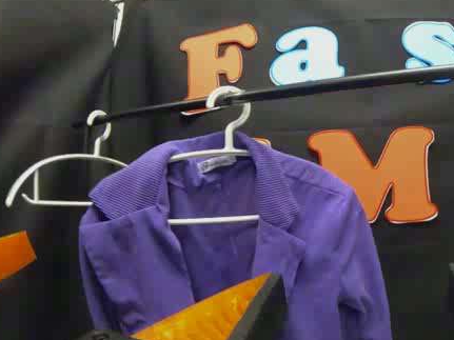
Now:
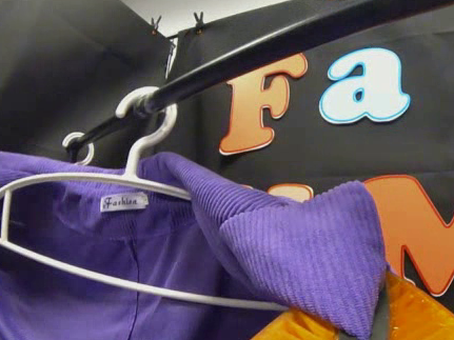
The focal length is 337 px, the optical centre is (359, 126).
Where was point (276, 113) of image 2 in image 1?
[231, 78]
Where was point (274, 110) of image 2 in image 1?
[229, 75]
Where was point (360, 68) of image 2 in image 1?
[304, 43]
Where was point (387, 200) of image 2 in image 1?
[329, 147]
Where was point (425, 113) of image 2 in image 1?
[355, 82]
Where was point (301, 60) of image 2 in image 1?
[251, 32]
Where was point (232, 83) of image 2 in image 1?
[186, 49]
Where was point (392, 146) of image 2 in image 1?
[330, 107]
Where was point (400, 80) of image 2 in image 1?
[337, 55]
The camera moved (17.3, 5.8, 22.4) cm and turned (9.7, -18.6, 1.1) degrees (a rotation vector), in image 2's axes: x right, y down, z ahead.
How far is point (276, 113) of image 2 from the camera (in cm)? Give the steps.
Match in image 1: (231, 78)
Lens distortion: too large to triangulate
Estimated depth ≈ 92.8 cm
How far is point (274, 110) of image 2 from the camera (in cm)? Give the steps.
Match in image 1: (229, 75)
Lens distortion: too large to triangulate
Estimated depth ≈ 93.3 cm
